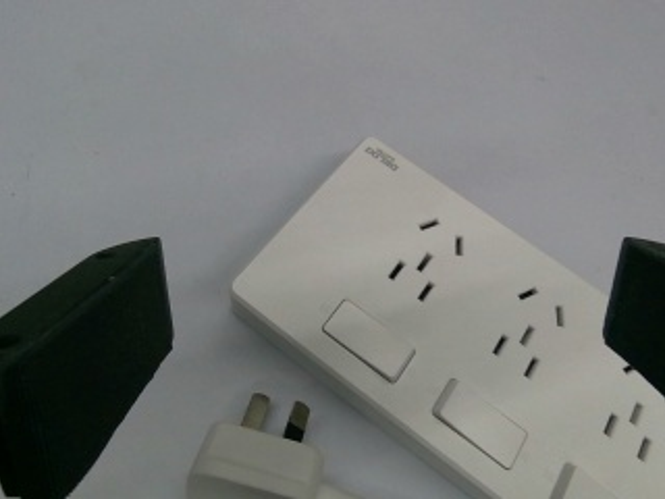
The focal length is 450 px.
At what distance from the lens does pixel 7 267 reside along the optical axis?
172 millimetres

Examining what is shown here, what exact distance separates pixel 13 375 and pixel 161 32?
0.212 metres

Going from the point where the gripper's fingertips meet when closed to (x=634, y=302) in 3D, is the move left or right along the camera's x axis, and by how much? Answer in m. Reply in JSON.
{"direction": "right", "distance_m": 0.041}

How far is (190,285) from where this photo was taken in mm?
175

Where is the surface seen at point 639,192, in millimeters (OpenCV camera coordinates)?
(151, -28, 213)

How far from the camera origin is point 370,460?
15.6 cm

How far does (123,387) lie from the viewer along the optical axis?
77 mm

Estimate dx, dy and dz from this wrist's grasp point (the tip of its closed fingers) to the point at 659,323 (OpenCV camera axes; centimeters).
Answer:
(4.3, 1.1, -3.3)

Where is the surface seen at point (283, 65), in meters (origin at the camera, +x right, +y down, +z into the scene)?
(-0.024, -0.090, 0.223)

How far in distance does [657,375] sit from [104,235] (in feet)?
0.595

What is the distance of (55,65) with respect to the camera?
0.690ft

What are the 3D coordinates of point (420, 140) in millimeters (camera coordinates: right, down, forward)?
(42, -52, 213)

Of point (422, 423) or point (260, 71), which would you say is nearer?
point (422, 423)

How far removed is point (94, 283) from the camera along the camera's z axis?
7.3 centimetres

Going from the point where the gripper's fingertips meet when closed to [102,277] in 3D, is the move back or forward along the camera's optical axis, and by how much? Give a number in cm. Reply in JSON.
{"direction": "back", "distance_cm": 3.5}

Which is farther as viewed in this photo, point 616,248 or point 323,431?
point 616,248

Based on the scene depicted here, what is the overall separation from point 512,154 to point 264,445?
171 mm

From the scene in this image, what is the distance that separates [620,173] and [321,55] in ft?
0.530

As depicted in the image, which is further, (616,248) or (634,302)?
(616,248)

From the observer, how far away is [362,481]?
6.05 inches

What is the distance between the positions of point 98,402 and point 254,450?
0.064 meters

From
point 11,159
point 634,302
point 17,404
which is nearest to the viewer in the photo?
point 17,404

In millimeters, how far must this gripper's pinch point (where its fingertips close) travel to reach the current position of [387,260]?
50

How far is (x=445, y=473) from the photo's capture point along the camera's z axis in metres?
0.147

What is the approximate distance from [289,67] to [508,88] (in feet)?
0.372

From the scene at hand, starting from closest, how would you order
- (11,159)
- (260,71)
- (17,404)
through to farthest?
(17,404), (11,159), (260,71)

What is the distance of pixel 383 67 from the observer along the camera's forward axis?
229 mm
